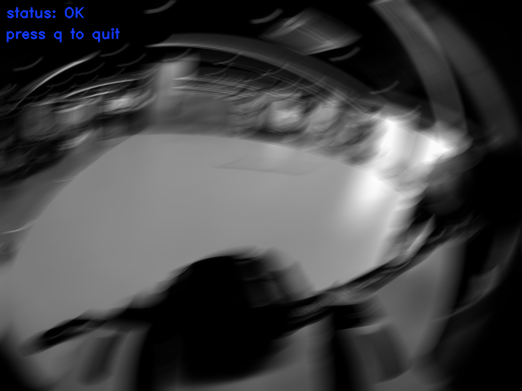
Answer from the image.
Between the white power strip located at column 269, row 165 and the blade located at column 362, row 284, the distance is 16.0 in.
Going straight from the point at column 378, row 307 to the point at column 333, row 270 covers 3.3 in.
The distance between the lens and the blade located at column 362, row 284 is 6.5 in.
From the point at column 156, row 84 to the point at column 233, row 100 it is 154.5 in.
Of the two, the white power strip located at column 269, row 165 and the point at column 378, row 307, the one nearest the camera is the point at column 378, row 307.
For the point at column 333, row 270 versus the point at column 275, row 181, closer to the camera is the point at column 333, row 270.
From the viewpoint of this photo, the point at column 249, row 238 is 8.6 in away.
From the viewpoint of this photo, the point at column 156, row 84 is 120.5 in away.
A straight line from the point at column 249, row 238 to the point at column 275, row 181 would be 8.7 in long.
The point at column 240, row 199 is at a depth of 11.9 in.
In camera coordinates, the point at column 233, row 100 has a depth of 39.1 in.
